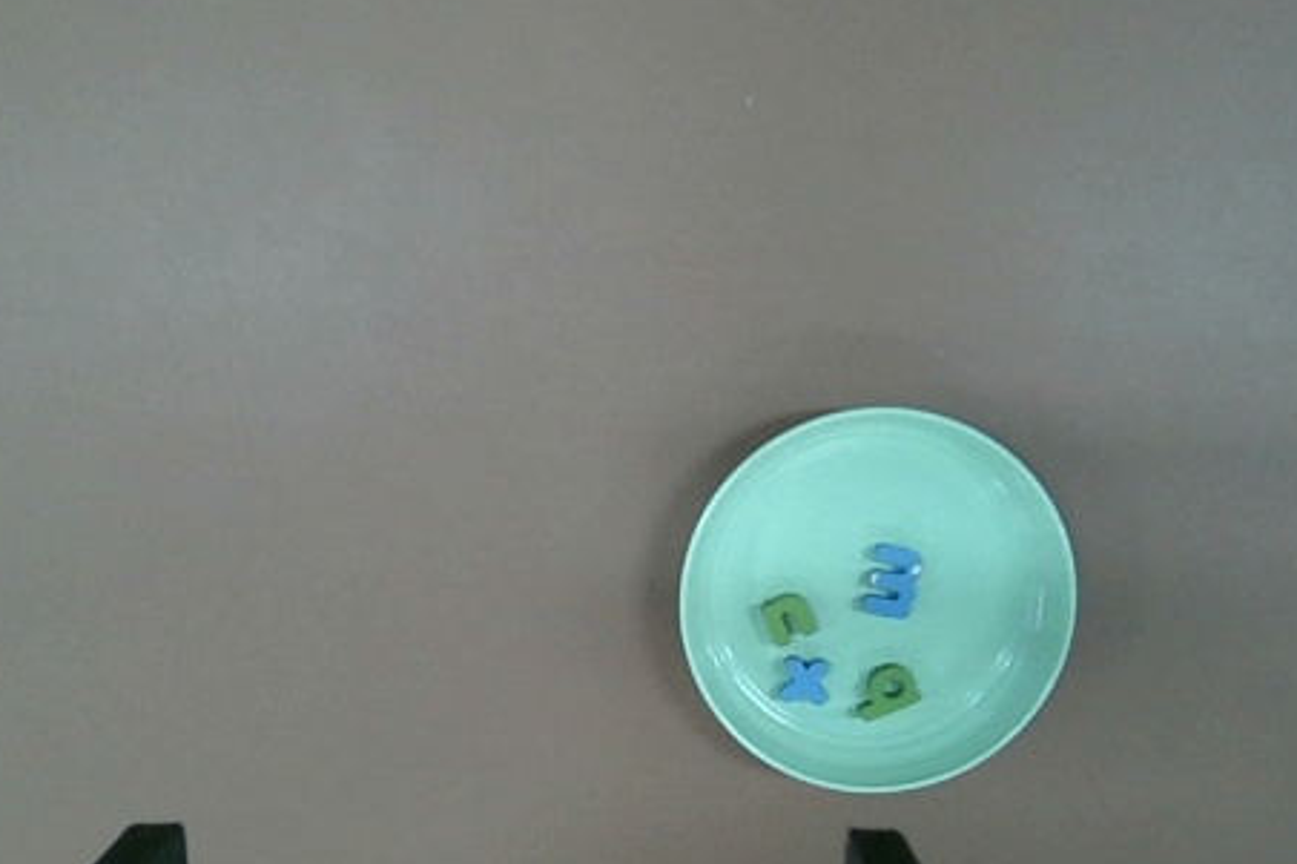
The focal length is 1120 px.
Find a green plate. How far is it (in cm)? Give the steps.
Pixel: (879, 561)
Edge pixels: (681, 599), (1074, 599)
Apparent span = 1074 - 681 = 393 px
Actual span ≈ 19.9 cm
Depth = focal length · actual span / apparent span = 1120 · 19.9 / 393 = 56.7 cm
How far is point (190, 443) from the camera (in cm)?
58.7
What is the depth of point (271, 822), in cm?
61.4
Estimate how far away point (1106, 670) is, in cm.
59.2
